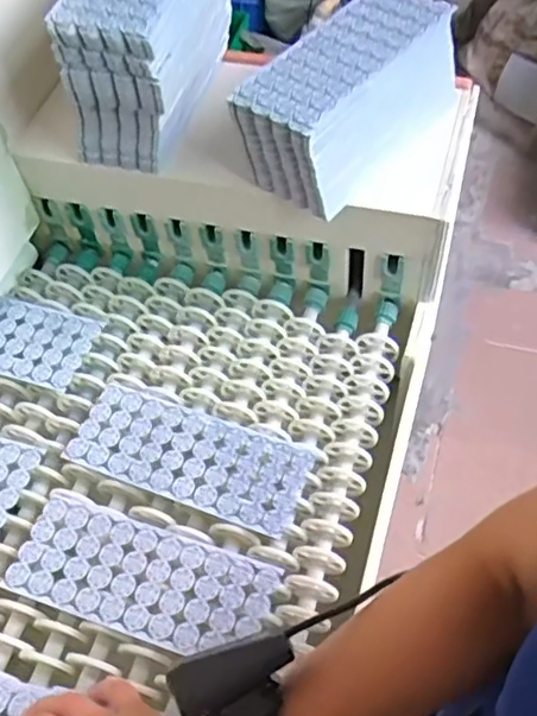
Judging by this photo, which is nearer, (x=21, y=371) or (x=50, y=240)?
(x=21, y=371)

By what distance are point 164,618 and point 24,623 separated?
11.5 centimetres

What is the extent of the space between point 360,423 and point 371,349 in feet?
0.282

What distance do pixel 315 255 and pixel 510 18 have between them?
5.328ft

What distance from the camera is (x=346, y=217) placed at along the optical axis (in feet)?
2.072

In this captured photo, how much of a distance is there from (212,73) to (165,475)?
1.378 ft

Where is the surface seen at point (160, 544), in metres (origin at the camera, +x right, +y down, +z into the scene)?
(-0.084, 0.146, 0.540)

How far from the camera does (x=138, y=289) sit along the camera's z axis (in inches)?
28.74

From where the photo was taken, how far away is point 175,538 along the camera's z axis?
0.542 metres

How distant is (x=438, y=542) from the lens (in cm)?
151.0

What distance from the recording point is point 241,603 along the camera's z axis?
505 mm

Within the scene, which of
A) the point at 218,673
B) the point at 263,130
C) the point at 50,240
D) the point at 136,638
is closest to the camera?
the point at 218,673

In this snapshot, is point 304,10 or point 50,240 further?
point 304,10

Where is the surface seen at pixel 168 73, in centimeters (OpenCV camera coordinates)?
(-8.2, -23.0, 61.0)

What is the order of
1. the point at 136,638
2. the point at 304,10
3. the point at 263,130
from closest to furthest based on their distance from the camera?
the point at 136,638
the point at 263,130
the point at 304,10

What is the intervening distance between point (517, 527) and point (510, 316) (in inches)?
59.47

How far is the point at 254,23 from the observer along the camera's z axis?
2371 millimetres

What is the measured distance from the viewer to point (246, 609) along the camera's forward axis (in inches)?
19.79

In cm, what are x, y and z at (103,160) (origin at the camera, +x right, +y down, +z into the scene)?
(-15.1, -17.8, 67.8)

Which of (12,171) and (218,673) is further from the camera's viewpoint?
(12,171)

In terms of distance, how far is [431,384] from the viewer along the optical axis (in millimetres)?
1709

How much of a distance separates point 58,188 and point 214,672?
51.1 centimetres

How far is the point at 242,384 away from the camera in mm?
641
